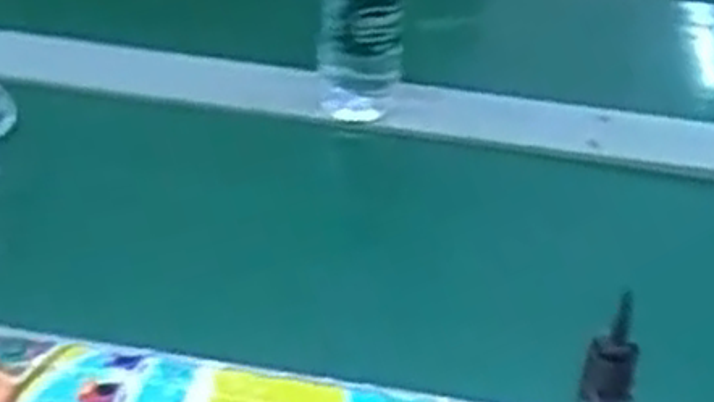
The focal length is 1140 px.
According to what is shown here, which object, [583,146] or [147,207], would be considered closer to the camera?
[583,146]

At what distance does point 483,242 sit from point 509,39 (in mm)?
308

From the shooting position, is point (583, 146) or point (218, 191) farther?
point (218, 191)

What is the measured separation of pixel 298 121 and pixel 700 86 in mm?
555

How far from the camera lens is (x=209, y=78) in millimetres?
1061

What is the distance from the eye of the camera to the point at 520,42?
4.168 ft

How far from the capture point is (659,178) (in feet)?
3.229

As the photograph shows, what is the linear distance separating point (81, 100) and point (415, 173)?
0.306 metres

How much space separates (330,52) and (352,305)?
300mm

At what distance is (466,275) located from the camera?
43.16 inches

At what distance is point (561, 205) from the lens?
40.11 inches

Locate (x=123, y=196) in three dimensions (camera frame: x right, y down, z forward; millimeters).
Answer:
(-221, -5, 1092)

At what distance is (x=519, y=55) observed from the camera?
128.2 cm

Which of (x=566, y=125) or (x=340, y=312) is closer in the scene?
(x=566, y=125)

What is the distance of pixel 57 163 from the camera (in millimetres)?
1074

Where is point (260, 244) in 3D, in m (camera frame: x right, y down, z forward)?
(-0.093, 0.042, 1.113)

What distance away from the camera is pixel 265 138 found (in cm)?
100.3

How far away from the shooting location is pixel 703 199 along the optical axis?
99.7 cm

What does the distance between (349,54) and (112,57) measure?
26.2 centimetres

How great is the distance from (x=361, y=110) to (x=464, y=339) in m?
0.297

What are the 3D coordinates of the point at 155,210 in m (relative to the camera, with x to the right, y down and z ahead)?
(-0.192, 0.009, 1.103)
